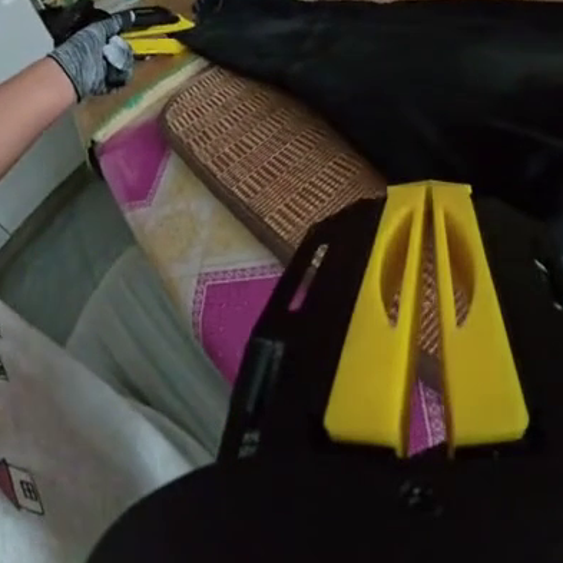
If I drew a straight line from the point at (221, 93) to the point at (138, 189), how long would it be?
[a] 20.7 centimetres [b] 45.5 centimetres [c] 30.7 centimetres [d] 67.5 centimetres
a
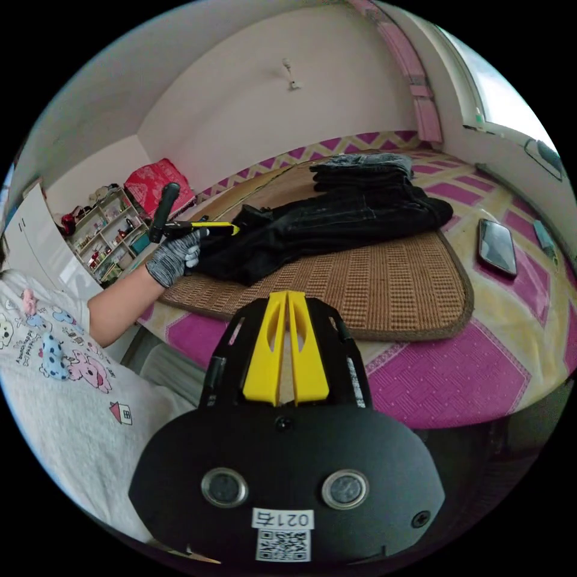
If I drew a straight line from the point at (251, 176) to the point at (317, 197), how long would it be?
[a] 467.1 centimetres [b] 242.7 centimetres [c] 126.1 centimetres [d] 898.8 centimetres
b
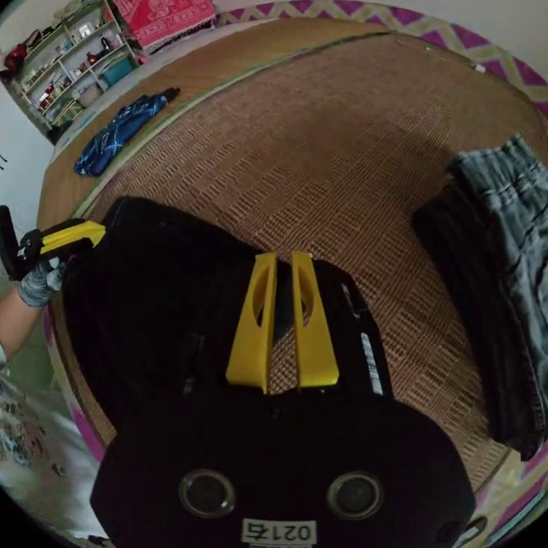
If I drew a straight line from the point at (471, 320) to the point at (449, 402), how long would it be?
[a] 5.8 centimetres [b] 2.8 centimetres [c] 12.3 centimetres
c
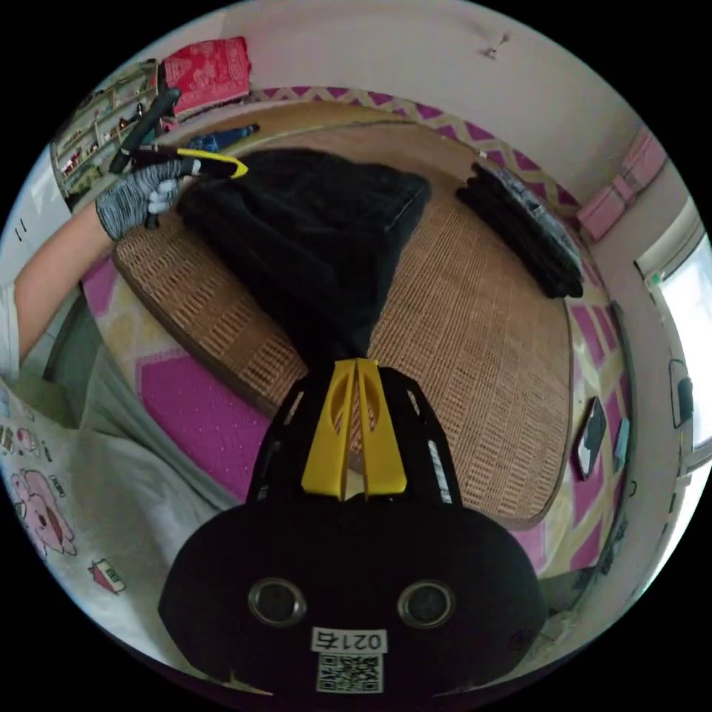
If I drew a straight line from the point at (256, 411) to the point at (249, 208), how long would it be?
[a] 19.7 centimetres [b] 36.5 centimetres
b
